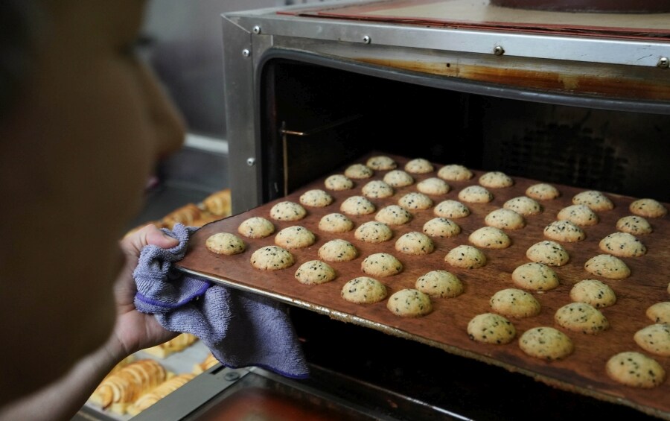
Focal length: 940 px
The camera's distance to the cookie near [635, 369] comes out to 684 millimetres.
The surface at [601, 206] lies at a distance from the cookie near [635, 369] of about 330 millimetres.
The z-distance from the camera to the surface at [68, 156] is 367 millimetres.
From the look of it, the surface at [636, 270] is 857 millimetres from the camera.
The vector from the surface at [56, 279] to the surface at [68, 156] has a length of 50 millimetres.
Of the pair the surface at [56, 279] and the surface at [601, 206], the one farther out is the surface at [601, 206].
